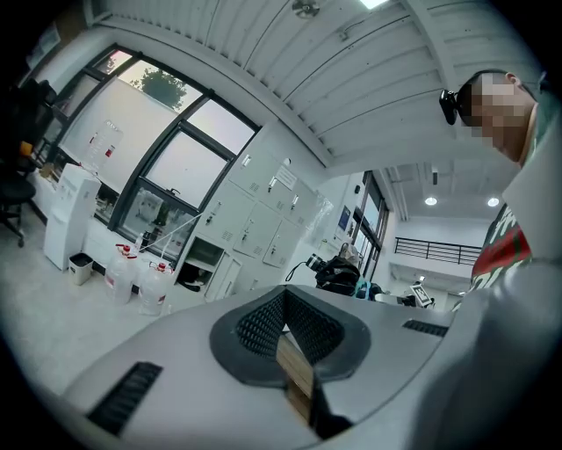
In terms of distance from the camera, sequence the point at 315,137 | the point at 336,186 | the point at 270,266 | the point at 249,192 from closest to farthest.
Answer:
the point at 249,192
the point at 270,266
the point at 315,137
the point at 336,186

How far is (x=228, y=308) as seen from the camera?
6.8 centimetres

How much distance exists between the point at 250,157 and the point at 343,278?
1096 millimetres

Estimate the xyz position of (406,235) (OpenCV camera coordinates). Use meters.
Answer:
(6.039, 0.644, 5.132)

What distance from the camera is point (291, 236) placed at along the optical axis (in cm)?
131.1

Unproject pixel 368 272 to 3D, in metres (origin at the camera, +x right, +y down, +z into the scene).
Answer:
(3.306, 1.984, 4.463)

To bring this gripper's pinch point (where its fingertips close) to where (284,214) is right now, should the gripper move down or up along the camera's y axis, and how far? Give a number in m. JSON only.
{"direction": "up", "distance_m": 0.122}

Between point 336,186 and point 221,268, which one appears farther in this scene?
point 336,186

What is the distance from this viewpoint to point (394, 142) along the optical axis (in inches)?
51.41

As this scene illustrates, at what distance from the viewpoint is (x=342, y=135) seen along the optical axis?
1687 mm

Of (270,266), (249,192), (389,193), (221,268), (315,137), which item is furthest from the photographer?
(389,193)

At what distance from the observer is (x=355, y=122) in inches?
54.78

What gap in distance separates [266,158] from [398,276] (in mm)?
7158

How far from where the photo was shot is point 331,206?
1.760 meters

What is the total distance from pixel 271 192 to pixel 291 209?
265 mm

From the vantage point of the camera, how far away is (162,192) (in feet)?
3.878

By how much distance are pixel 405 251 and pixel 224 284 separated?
7.517m

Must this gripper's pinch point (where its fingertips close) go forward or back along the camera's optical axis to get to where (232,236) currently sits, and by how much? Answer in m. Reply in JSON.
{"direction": "forward", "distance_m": 0.889}

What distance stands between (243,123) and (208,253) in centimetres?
188.1

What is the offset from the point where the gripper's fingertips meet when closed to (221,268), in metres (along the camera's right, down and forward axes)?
(-0.474, 0.297, 0.806)

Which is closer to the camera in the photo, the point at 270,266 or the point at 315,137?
the point at 270,266

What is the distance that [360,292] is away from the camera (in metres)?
0.265

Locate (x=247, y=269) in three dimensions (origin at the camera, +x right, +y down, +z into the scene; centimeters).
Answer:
(-31.1, 40.7, 107.9)

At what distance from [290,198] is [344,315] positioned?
1255 millimetres

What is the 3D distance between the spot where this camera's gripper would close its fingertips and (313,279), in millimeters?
1526

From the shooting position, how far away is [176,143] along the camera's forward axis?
1.220 meters
